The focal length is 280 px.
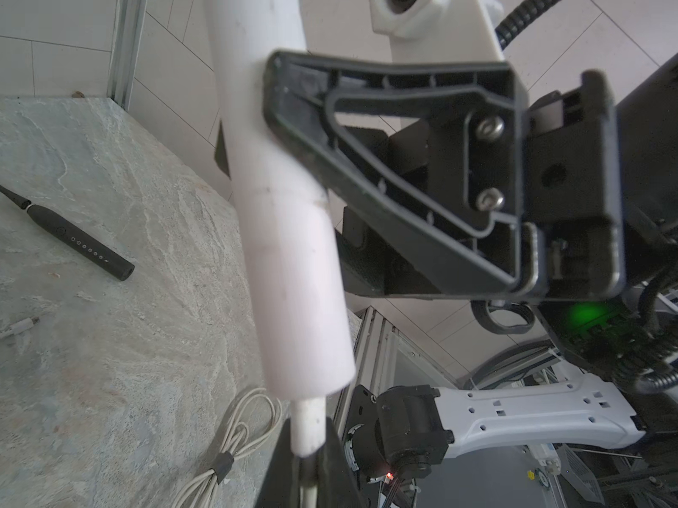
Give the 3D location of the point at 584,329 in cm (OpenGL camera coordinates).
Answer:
(14.8, -4.4, -18.7)

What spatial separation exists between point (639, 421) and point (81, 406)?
22.00 inches

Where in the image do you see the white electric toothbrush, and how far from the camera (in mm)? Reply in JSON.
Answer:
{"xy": [290, 263], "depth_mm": 67}

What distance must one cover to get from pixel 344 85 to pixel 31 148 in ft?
1.80

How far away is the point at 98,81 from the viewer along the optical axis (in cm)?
52.9

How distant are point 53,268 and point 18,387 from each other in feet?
0.43

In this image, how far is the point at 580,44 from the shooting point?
42.0cm

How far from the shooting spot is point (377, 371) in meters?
0.53

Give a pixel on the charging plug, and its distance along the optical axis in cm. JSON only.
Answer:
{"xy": [22, 327], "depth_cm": 25.0}

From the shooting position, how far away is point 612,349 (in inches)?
7.22

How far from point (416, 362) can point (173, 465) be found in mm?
499

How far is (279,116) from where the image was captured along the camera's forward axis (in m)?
0.06

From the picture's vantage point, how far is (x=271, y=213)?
6.6 cm

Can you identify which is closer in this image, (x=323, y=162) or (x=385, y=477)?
(x=323, y=162)

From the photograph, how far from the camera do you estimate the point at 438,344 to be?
66.6 centimetres

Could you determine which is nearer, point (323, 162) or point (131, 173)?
point (323, 162)

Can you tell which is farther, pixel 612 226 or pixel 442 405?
pixel 442 405

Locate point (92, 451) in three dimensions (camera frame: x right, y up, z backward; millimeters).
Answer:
(-228, -170, -233)

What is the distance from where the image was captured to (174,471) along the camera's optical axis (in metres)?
0.26
